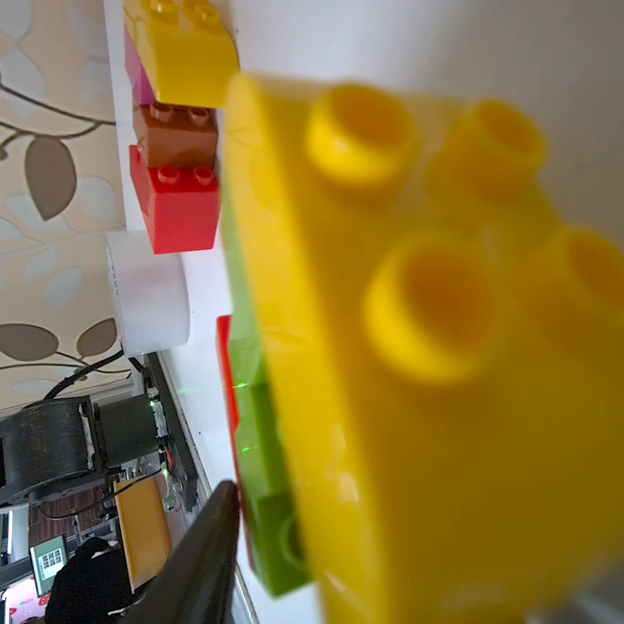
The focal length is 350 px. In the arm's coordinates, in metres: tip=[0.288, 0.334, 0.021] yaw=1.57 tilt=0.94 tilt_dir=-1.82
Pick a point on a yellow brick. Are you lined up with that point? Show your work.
Yellow brick: pixel (180, 37)
Spot straight below the gripper: (362, 480)
Offset right in the picture ≈ -0.088 m
Offset up in the picture ≈ 0.130 m
Picture right, in the arm's axes = (cos(yaw), sin(yaw)) = (cos(1.57), sin(1.57)) = (0.001, 1.000)
Picture up, in the arm's axes = (-sin(yaw), cos(yaw)) = (-1.000, 0.001)
Move = offset right × picture right + offset up × picture up = -0.088 × (0.001, 1.000) + 0.130 × (-1.000, 0.001) = (-0.130, -0.088) m
Goal = tip + move = (0.288, 0.334) + (-0.130, -0.088) = (0.158, 0.246) m
Length of the move = √((-0.130)² + (-0.088)²) = 0.157 m
Lined up (within 0.02 m)? 0.157 ≥ 0.02, so no
